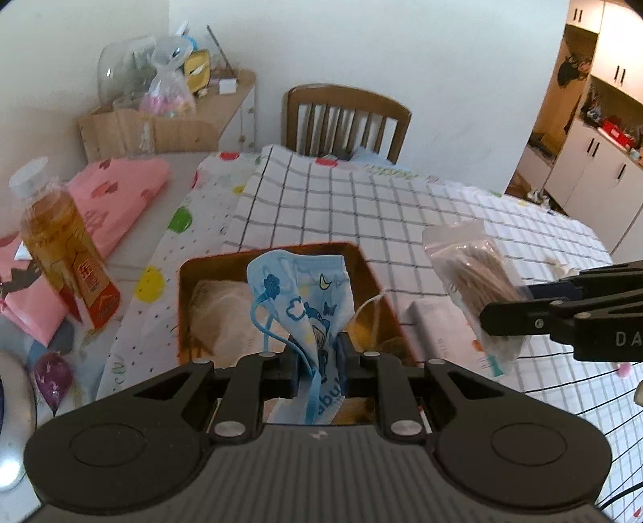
Is point 507,405 more in the foreground than point 544,169? yes
Check which of point 386,19 and point 203,155 is farther from the camera. point 386,19
Give me the depth of point 277,378. 3.6 inches
